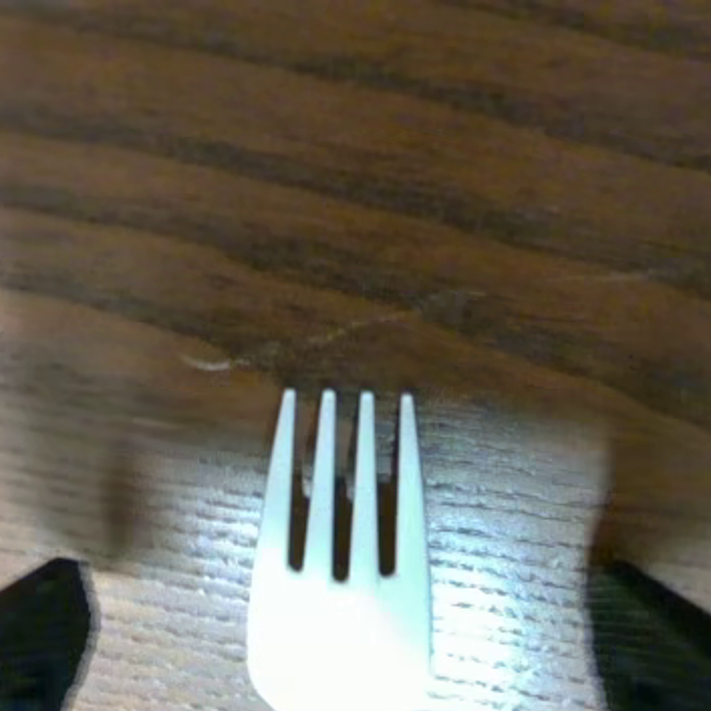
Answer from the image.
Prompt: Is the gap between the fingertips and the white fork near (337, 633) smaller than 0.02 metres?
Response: Yep

